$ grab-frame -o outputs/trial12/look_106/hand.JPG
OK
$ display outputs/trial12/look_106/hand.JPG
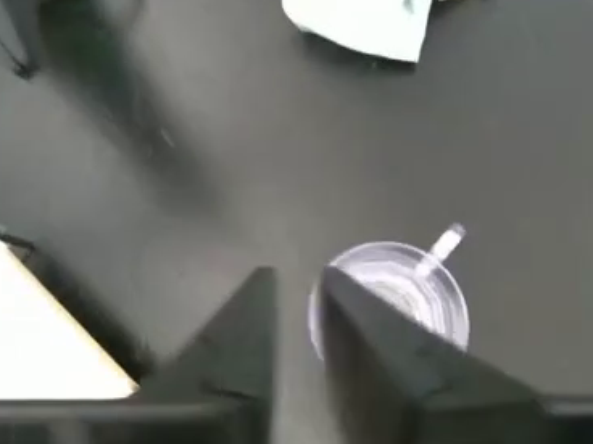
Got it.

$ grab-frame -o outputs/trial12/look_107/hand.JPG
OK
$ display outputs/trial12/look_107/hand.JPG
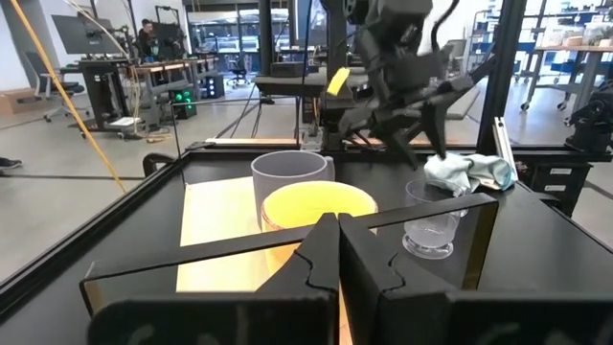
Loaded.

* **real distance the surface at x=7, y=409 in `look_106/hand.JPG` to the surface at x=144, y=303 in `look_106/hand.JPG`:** 32.9 centimeters
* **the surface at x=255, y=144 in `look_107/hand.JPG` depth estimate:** 83.7 centimeters
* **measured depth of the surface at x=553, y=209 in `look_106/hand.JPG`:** 33.7 centimeters
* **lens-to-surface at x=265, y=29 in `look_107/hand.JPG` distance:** 118.2 centimeters
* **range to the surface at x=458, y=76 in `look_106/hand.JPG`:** 36.0 centimeters
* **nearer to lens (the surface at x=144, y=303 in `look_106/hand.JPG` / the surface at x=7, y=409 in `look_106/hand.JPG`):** the surface at x=7, y=409 in `look_106/hand.JPG`
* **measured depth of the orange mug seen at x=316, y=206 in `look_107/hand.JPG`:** 26.6 centimeters
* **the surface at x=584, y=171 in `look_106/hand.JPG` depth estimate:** 34.0 centimeters
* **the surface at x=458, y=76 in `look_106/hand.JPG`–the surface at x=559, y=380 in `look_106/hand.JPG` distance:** 20.0 centimeters
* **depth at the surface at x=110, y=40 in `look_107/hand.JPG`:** 380.9 centimeters
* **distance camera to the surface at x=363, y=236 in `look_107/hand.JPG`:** 8.4 centimeters
